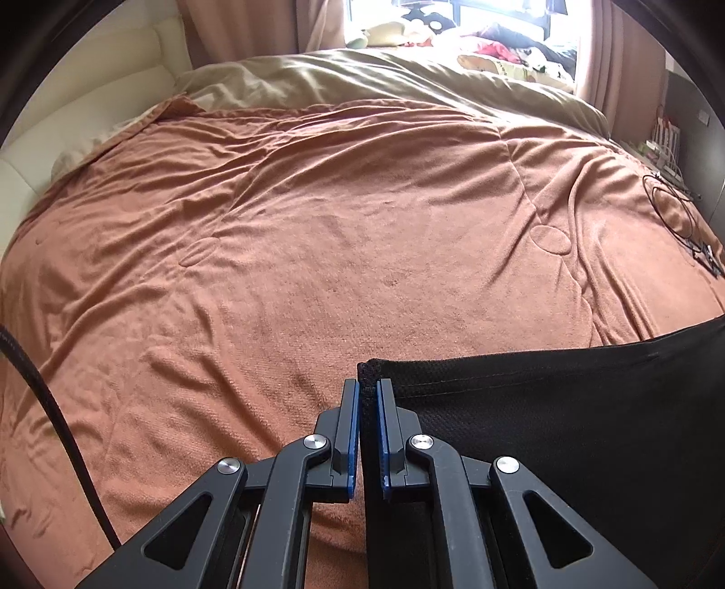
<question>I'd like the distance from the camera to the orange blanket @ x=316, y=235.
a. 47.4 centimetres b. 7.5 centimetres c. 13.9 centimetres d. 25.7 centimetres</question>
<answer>d</answer>
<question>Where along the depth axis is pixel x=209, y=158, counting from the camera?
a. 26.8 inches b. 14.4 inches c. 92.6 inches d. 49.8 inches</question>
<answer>b</answer>
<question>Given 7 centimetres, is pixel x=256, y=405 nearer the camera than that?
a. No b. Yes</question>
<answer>a</answer>
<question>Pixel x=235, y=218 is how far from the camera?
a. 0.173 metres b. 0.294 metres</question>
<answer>b</answer>
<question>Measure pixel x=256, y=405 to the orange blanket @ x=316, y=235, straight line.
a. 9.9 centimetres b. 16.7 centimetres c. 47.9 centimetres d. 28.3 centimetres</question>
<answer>b</answer>
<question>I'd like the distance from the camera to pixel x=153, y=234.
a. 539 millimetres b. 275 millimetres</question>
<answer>b</answer>
